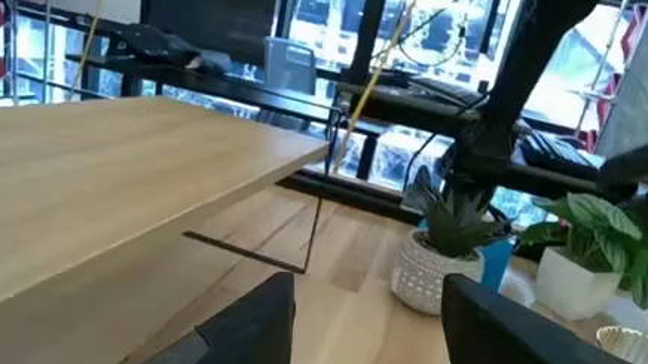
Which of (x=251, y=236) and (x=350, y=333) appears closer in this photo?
(x=350, y=333)

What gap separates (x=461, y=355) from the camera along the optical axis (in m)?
0.09

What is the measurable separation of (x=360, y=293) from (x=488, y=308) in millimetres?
388

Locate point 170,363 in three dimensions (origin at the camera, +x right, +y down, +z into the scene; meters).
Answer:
(-0.020, 0.024, 0.063)

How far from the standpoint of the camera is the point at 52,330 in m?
0.33

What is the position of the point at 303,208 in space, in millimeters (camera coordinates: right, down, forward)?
(-26, 36, 637)

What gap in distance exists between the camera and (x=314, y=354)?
36.3 centimetres

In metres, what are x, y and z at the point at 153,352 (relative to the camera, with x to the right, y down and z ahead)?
(-0.119, 0.120, 0.330)

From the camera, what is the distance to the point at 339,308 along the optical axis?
0.43 meters

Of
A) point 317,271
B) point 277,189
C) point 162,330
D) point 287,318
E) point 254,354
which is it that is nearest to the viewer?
point 254,354

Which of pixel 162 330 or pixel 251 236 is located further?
pixel 251 236

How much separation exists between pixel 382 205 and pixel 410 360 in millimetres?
347

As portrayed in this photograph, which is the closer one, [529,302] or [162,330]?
[162,330]

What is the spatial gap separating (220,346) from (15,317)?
0.446 feet

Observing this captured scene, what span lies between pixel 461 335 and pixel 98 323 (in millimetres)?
328

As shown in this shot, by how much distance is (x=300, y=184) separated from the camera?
743mm

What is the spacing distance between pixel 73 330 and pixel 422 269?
0.31 meters

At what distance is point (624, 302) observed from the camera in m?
0.59

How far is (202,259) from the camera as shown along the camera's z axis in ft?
1.52

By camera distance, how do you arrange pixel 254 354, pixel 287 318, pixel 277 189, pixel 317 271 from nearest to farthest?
1. pixel 254 354
2. pixel 287 318
3. pixel 317 271
4. pixel 277 189

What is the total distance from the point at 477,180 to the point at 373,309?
7.99 inches

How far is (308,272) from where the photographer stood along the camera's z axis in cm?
48.0

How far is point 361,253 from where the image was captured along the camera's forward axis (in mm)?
549
